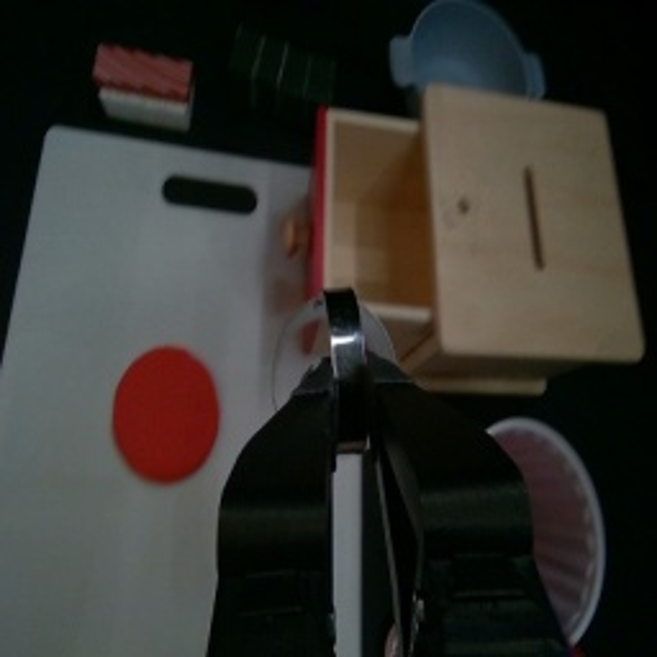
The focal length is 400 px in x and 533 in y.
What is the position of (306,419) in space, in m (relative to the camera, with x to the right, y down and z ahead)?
(-0.005, 0.016, 0.096)

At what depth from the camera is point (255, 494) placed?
7.3 cm

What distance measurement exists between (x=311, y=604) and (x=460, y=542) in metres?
0.027

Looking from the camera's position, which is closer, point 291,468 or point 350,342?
point 291,468

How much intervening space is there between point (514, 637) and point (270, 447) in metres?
0.051

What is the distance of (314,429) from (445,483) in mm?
31

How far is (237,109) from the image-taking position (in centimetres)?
34.8

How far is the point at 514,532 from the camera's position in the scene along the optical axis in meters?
0.071

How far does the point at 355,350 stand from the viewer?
121 mm

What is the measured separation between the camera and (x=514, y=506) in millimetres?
71

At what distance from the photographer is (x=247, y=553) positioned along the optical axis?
7.1cm

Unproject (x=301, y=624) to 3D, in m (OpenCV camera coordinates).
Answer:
(-0.004, 0.037, 0.066)

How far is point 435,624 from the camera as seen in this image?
0.069 m

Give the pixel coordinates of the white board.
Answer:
(145,270)

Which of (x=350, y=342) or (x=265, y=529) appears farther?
(x=350, y=342)

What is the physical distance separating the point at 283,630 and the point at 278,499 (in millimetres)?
16

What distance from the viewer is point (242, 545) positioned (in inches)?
2.79
